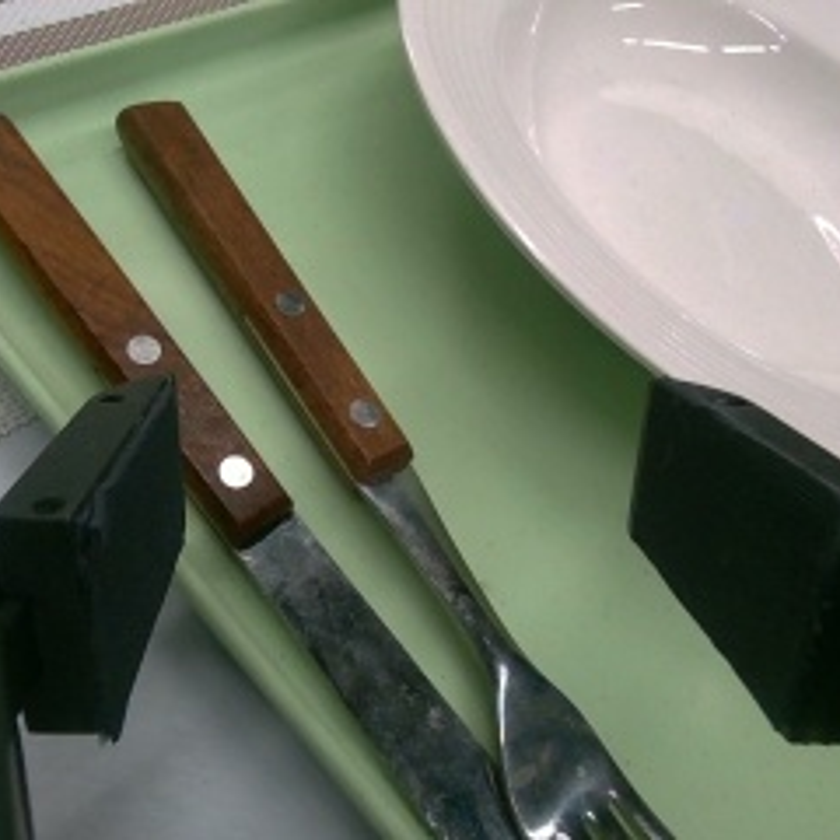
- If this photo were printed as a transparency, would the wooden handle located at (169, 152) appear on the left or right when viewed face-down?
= right
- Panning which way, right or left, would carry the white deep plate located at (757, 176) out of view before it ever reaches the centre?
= left
